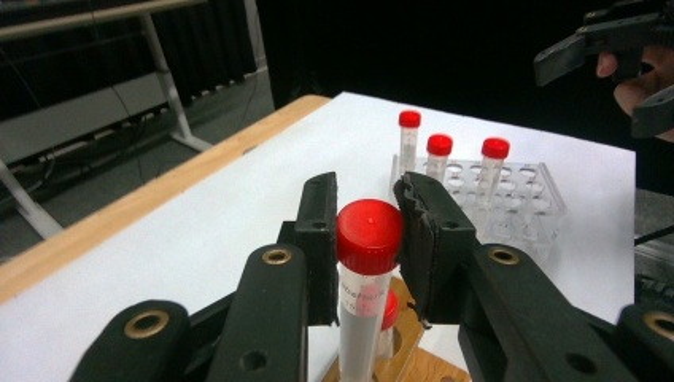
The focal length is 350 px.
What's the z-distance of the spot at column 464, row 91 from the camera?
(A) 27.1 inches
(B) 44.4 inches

(B)

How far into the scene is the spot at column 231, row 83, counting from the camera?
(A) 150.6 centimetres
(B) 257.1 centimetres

(B)

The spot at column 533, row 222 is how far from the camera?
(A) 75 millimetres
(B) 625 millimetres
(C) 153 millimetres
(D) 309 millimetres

(D)

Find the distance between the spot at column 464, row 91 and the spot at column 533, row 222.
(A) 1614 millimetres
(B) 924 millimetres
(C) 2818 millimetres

(B)

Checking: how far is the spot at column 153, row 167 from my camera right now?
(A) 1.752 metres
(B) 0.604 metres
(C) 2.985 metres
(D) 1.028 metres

(A)

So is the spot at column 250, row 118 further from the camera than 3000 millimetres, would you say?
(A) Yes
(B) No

(B)

